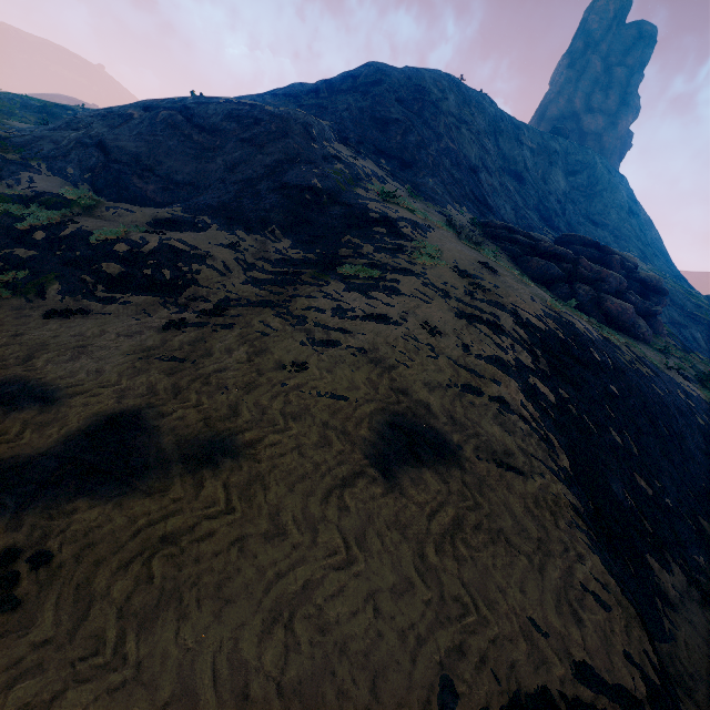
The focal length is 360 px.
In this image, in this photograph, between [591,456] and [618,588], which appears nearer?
[618,588]

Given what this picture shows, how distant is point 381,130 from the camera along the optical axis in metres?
28.2

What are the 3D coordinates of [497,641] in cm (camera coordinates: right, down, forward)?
(136, 274, 339)

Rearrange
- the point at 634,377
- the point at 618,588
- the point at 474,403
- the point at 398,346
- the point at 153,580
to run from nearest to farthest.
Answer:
the point at 153,580 < the point at 618,588 < the point at 474,403 < the point at 398,346 < the point at 634,377

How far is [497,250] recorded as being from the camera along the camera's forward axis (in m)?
20.1

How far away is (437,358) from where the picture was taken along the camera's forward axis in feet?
24.8

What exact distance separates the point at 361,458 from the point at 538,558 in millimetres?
2461

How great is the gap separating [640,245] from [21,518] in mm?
70113

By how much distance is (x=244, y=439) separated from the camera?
4.76 meters

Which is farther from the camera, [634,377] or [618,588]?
[634,377]

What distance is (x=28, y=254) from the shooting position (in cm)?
1055

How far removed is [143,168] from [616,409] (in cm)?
2358

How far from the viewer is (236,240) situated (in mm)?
12703

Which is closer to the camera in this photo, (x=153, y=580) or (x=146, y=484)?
(x=153, y=580)

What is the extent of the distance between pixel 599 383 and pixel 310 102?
104 ft

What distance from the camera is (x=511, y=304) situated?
11242 mm

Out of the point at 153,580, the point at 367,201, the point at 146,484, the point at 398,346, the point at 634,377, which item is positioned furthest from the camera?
the point at 367,201

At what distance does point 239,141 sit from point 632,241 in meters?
57.8

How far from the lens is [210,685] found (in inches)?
102

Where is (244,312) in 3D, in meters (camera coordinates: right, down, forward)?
(-2.68, -1.04, 8.62)

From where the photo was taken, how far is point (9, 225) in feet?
38.5

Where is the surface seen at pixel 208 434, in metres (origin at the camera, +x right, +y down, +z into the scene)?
(-1.97, 1.06, 4.76)

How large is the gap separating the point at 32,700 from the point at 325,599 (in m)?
2.07
